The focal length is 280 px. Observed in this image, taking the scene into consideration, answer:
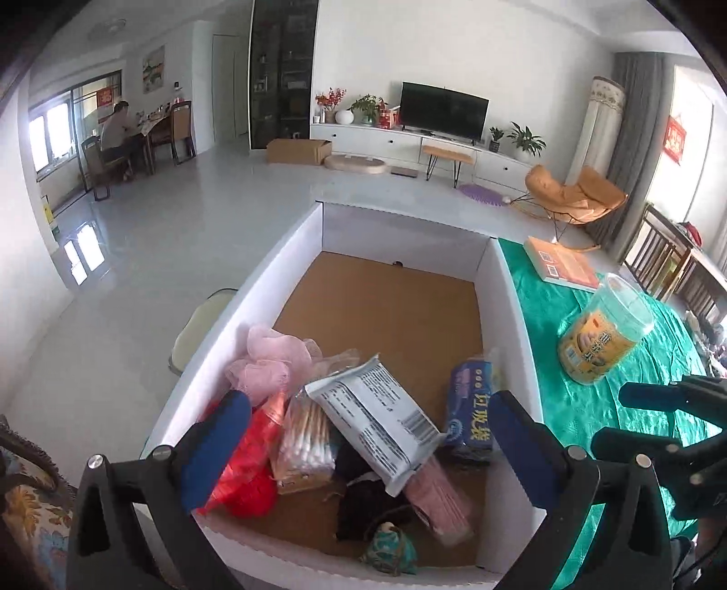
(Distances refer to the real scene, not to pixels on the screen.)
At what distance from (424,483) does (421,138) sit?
292.3cm

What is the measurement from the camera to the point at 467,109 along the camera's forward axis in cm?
215.4

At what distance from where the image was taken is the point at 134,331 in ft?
3.317

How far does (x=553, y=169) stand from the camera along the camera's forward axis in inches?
90.67

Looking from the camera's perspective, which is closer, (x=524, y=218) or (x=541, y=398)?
(x=541, y=398)

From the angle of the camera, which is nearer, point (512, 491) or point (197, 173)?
point (512, 491)

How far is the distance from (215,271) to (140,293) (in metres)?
0.488

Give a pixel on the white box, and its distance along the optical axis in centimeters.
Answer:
(291,236), 36.7 centimeters

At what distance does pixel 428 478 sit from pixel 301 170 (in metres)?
2.742

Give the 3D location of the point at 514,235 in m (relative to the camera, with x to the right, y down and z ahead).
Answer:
(1.141, -0.576, 1.909)

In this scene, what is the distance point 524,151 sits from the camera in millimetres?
2261

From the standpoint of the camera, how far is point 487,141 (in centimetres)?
235.4

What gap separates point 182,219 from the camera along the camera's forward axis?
169.7cm

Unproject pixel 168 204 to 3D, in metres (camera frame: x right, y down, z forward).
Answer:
(-1.780, -0.947, 1.899)

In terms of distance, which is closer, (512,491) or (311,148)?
(512,491)

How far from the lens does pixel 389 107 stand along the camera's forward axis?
2.335 metres

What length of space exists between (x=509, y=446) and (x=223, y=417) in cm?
9.8

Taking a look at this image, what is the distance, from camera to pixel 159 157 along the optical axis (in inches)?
103.63
